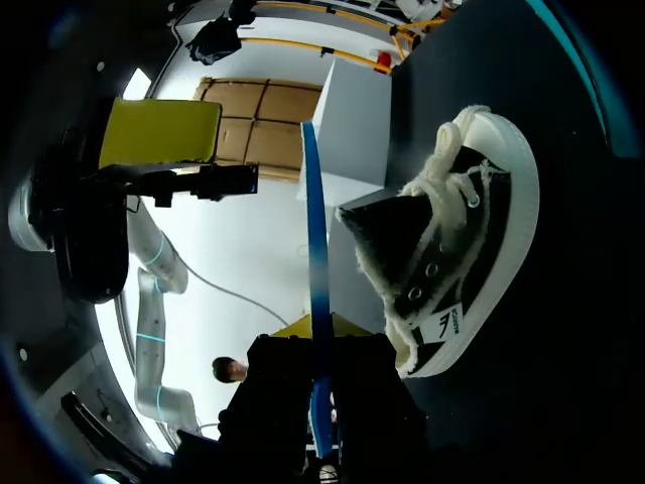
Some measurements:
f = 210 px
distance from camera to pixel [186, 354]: 1.40 m
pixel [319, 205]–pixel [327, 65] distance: 1.99 m
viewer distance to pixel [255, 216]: 1.47 m
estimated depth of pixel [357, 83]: 0.36 m
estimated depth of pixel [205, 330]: 1.44 m
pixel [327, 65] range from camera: 1.40 m
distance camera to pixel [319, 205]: 0.09 m
